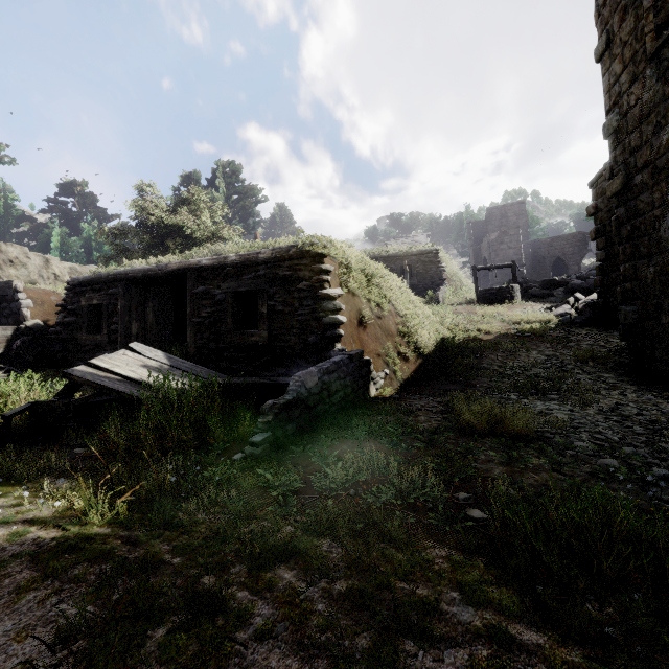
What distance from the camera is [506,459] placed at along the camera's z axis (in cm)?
347

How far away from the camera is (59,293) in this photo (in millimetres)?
11695

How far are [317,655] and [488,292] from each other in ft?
56.0

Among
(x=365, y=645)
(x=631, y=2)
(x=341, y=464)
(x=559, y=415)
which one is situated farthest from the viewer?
(x=631, y=2)

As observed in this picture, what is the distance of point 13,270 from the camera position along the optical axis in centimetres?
1722

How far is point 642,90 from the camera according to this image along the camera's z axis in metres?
6.15

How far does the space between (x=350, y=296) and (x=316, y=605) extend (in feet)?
19.0

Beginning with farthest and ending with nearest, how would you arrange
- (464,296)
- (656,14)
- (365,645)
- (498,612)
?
(464,296) → (656,14) → (498,612) → (365,645)

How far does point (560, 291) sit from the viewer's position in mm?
17125

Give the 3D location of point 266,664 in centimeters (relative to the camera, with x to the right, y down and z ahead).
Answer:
(-29, 138, 140)

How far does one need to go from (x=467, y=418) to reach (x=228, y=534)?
3115 mm

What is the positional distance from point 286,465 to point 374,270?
5607mm

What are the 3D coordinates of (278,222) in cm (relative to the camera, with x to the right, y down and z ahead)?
(-995, -1999, 5950)

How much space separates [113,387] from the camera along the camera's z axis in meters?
4.86

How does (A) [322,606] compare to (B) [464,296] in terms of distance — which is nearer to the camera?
(A) [322,606]

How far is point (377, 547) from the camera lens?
2178 mm

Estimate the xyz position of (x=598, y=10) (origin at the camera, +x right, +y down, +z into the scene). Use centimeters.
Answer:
(579, -709, 733)

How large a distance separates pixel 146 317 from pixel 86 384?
4736mm

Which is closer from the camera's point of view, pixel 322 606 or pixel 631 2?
pixel 322 606

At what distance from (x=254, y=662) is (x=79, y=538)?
1.58m

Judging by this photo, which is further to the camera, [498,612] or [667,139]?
[667,139]

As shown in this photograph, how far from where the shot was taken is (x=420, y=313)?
32.4 ft

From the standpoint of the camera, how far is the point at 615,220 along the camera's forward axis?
7.56 meters
